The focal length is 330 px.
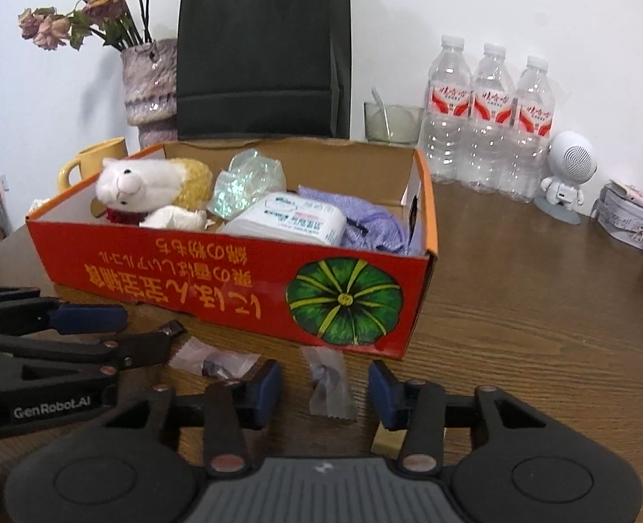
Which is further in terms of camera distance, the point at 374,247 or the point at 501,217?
the point at 501,217

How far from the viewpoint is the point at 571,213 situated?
1.262 ft

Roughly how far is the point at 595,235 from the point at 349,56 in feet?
1.484

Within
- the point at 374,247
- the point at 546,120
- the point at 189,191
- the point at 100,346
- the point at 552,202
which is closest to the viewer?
the point at 100,346

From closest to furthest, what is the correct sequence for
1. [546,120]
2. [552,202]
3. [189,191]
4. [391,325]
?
[391,325] < [189,191] < [546,120] < [552,202]

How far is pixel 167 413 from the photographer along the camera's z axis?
0.229 feet

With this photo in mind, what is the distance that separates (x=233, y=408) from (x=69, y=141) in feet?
3.377

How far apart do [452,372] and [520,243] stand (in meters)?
0.216

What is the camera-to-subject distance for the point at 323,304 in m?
0.165

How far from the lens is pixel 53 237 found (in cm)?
19.5

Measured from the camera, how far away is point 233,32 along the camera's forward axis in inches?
14.27

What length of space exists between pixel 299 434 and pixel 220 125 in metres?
0.437

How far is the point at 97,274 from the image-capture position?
204mm

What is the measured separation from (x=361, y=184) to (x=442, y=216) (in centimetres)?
9.9

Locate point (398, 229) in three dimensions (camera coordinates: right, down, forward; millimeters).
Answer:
(64, -27, 266)

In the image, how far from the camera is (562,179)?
37.5cm

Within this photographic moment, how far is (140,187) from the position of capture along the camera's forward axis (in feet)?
0.800

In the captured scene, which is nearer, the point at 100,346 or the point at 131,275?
the point at 100,346

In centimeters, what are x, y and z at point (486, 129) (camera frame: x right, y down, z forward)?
(22.7, -18.8, 38.5)

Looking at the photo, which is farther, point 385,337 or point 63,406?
point 385,337

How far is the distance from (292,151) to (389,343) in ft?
0.850

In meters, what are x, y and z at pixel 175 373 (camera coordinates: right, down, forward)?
(-0.085, 0.063, 0.166)

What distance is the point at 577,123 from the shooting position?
0.361 meters
